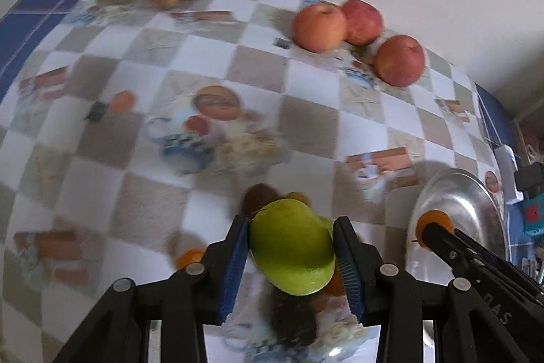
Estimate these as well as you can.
(1) Does the green fruit seen at (292, 249) measure over 0.019 m across?
A: No B: Yes
Solution: B
(2) For the green fruit seen at (292, 249) to end up at the steel bowl seen at (453, 191), does it shift right or left?
A: left B: right
Solution: B
(3) The steel bowl seen at (453, 191) is the target. Does the green fruit seen at (292, 249) need to go farther from the camera or closer to it to reach it? Choose one.
A: farther B: closer
Solution: A
